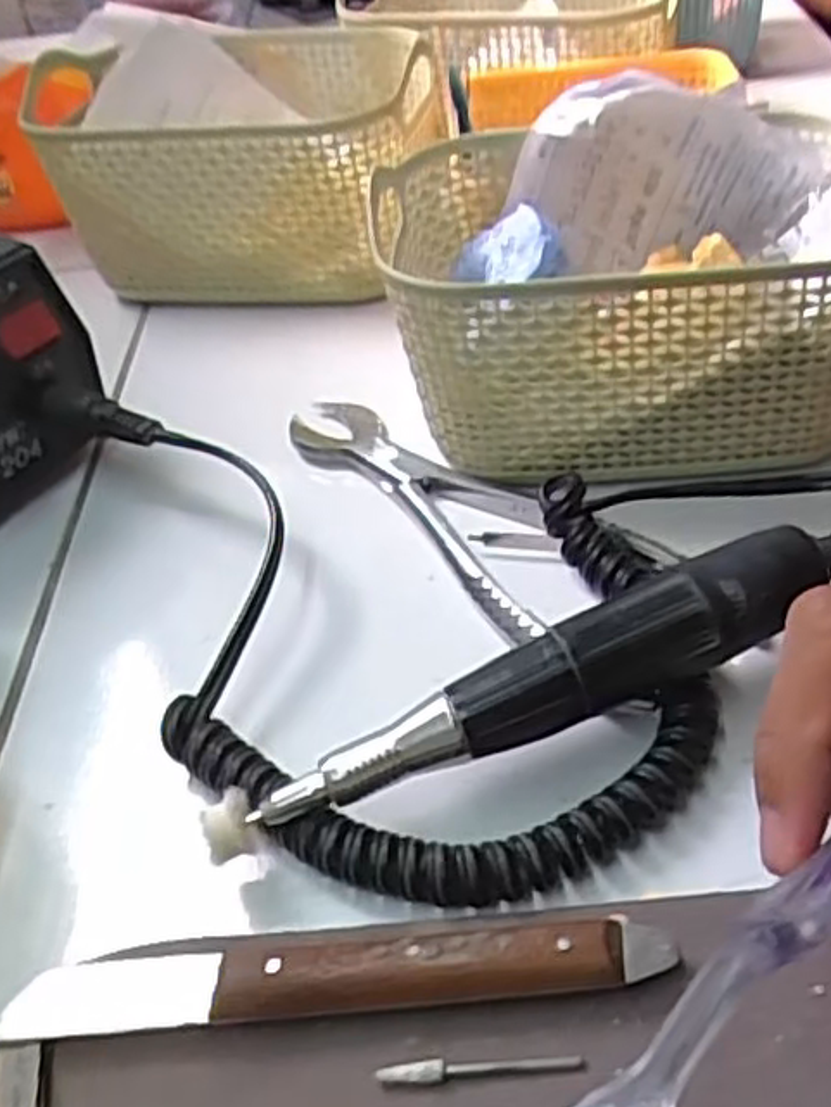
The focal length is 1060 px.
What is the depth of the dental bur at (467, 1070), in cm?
22.8
